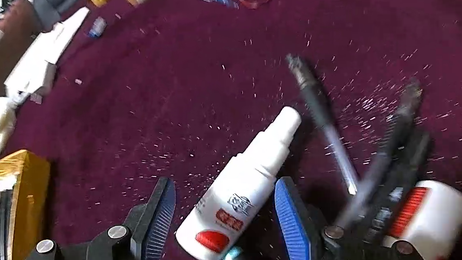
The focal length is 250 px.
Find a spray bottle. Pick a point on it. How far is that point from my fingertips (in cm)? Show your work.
Where the fingertips would meet: pixel (224, 189), depth ≈ 12.9 cm
Spray bottle: pixel (243, 186), depth ≈ 13.0 cm
Ahead = object depth - fingertip depth = 13.0 - 12.9 = 0.1 cm
Right of the fingertips ≈ 1.0 cm
Down from the fingertips ≈ -0.2 cm
Total distance = √(ahead² + right² + down²) = √(0.1² + 1.0² + (-0.2)²) = 1.0 cm
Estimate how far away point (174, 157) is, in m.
0.190
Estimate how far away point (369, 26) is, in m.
0.171
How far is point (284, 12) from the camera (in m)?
0.215
